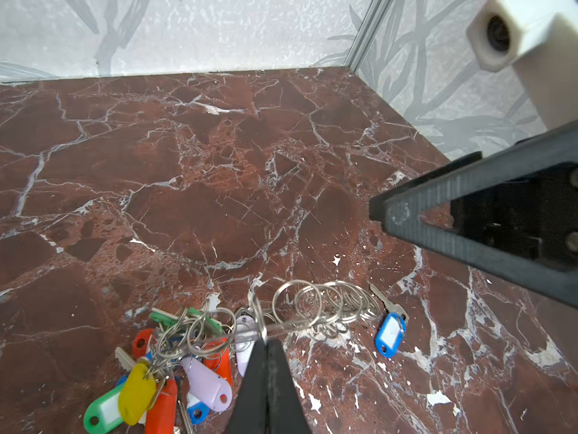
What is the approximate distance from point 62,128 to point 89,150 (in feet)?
0.155

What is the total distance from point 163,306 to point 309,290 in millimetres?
146

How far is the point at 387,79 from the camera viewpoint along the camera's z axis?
2.191 ft

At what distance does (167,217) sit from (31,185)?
13.9 cm

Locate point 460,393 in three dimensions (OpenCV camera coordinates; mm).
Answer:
(177, 172, 271)

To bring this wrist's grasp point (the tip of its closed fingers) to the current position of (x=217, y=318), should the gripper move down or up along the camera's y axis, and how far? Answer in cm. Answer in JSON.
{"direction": "down", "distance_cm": 3.9}

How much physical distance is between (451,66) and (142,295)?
703mm

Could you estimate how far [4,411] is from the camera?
149 mm

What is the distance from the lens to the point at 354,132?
1.619 feet

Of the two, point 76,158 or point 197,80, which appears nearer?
point 76,158

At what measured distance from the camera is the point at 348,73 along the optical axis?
642mm

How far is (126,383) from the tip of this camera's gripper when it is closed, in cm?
12.0

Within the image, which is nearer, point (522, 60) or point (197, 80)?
point (522, 60)

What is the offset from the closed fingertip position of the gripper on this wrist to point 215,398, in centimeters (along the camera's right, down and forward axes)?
(-4.6, 7.5, 8.3)

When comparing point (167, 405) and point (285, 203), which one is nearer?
point (167, 405)

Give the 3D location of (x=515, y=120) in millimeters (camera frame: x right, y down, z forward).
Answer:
(435, -175, 512)

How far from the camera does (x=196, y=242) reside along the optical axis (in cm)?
26.0

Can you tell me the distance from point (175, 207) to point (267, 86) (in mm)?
324

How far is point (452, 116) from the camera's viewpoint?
58.4cm

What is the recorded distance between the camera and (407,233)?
4.66 inches

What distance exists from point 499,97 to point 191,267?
64.3 centimetres

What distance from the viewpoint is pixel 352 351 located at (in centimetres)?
25.5

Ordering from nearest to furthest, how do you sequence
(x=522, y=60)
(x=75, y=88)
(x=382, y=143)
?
(x=522, y=60)
(x=75, y=88)
(x=382, y=143)

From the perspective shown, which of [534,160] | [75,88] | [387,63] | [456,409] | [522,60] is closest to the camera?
[534,160]

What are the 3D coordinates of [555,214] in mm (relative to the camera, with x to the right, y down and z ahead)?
(103, -1, 104)

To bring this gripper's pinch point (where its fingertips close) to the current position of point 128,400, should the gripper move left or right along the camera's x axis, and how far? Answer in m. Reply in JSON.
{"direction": "left", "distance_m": 0.089}

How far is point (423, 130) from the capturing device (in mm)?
638
